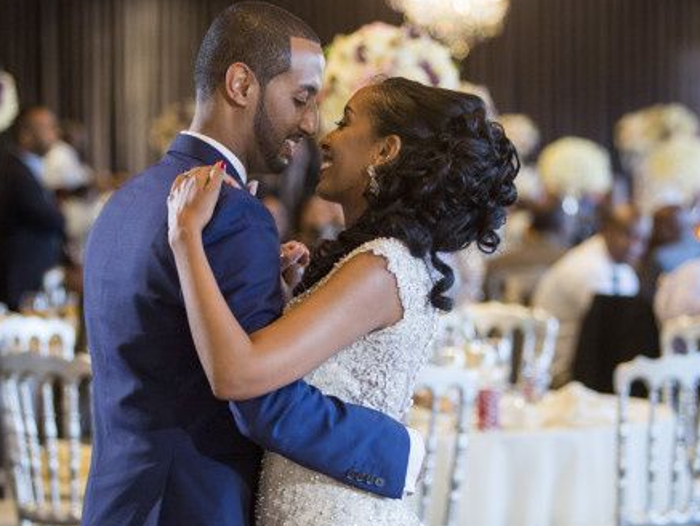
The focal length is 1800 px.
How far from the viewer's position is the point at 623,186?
51.9 ft

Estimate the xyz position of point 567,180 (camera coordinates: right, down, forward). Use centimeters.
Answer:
(158, -60, 1305)

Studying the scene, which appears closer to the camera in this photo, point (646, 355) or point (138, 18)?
point (646, 355)

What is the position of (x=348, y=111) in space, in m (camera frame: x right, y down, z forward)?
(0.00, -0.21, 2.52)

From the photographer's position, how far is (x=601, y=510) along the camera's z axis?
197 inches

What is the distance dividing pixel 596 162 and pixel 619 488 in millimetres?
8642

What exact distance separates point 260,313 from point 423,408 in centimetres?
291

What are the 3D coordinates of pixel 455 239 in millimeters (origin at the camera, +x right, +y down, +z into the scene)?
(145, -32, 2466)

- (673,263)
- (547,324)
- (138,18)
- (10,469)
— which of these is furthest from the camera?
(138,18)

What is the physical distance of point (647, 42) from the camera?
18.3m

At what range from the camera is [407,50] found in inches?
233

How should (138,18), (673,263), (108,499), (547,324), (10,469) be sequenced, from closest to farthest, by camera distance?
(108,499) < (10,469) < (547,324) < (673,263) < (138,18)

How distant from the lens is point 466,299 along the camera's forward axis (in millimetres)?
6874

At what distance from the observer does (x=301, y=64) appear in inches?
92.9

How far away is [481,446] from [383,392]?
2355 mm

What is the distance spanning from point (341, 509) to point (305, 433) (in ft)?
0.56

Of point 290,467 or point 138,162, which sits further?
point 138,162

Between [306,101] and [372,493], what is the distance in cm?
52

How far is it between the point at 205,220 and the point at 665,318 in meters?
6.18

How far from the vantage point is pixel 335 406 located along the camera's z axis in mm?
2321

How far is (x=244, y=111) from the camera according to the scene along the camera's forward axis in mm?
2362

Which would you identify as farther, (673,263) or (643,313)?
(673,263)

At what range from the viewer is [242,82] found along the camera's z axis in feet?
7.70
